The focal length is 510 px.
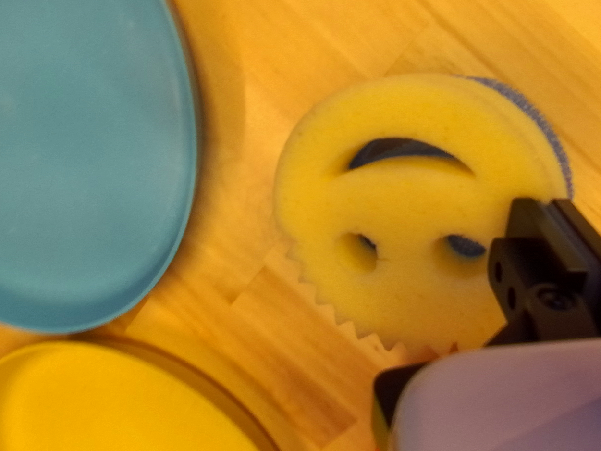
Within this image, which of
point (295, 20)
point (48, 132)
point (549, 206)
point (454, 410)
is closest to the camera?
point (454, 410)

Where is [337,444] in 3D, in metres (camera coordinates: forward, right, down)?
(0.097, 0.007, 0.042)

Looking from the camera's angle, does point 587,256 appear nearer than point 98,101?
Yes

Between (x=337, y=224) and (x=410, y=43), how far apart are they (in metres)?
0.084

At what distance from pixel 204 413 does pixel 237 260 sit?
108 mm

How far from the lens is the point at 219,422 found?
12.34 inches

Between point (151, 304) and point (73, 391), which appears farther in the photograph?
point (73, 391)

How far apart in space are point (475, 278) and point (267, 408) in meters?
0.176

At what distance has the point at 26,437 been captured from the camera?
15.01 inches

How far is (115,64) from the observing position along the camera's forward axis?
0.845 ft

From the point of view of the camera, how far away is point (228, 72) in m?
0.240

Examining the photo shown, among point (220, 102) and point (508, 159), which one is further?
point (220, 102)

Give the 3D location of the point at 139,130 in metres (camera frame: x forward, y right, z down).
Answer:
(0.264, -0.080, -0.048)

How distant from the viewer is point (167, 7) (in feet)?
0.744

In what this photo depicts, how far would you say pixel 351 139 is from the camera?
0.169 m

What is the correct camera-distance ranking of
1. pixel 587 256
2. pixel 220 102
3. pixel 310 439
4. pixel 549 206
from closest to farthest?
pixel 310 439, pixel 587 256, pixel 549 206, pixel 220 102

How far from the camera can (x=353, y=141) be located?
169 millimetres

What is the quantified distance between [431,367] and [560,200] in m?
0.090

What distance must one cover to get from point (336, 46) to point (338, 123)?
0.066 meters

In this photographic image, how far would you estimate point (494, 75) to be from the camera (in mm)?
201

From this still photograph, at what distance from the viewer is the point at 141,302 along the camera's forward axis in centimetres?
30.6

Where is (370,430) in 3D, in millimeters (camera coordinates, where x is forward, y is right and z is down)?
(104, 15, 42)
